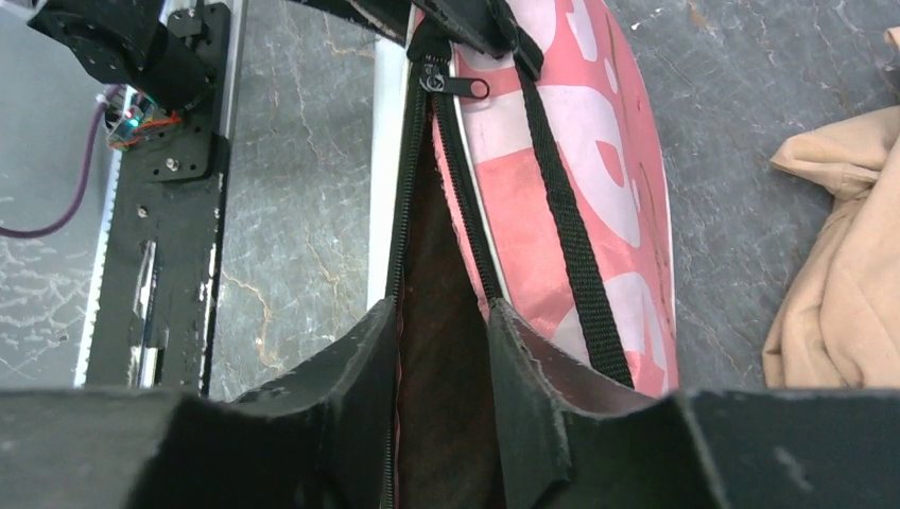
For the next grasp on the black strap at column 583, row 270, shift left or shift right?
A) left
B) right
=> B)
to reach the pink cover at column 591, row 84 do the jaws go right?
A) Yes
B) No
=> A)
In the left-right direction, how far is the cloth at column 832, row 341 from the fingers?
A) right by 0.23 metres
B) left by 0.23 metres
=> A)
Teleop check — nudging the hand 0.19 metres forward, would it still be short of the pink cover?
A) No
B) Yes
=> A)
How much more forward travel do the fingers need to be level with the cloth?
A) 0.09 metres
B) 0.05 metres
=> B)
